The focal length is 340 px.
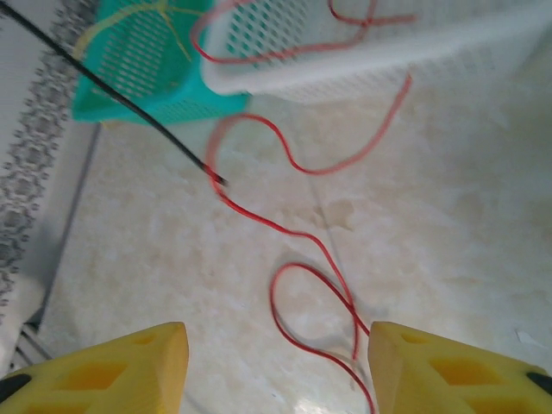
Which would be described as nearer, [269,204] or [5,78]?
[269,204]

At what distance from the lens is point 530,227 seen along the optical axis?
218mm

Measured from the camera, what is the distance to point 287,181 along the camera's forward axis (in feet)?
1.13

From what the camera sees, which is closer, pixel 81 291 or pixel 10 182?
pixel 81 291

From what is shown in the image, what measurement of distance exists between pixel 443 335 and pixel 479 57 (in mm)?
184

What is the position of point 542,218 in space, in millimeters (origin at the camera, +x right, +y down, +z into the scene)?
(171, 5, 215)

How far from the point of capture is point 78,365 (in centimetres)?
6.8

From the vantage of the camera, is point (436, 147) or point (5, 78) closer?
point (436, 147)

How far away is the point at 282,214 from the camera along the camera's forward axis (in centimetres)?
33.7

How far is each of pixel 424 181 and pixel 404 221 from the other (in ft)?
0.11

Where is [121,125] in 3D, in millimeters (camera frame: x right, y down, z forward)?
(-269, -148, 586)

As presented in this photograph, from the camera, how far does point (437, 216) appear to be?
25.3 cm

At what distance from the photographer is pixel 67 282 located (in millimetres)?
567

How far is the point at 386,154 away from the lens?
28.8 cm

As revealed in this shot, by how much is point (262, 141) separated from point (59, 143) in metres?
0.49

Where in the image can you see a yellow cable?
(161, 8)

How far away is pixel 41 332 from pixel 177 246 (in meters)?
0.36

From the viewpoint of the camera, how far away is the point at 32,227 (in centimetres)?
62.6
